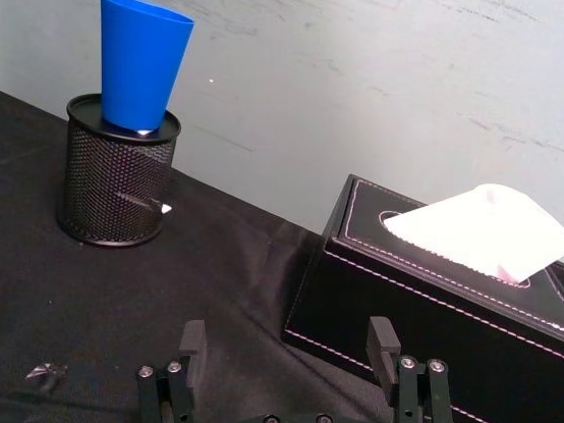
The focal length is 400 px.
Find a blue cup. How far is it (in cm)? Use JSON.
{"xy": [147, 36], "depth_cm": 25.4}
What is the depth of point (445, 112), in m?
0.587
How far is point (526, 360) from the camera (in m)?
0.240
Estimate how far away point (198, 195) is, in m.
0.430
